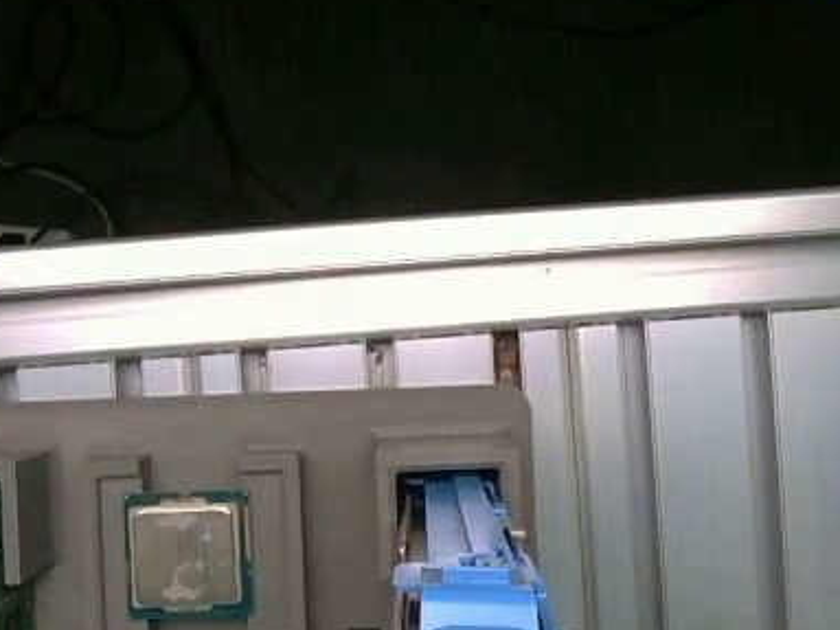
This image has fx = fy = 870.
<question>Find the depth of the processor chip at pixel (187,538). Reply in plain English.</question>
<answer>It's 10.0 inches away.</answer>
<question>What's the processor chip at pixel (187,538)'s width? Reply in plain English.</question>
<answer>Approximately 1.4 inches.</answer>
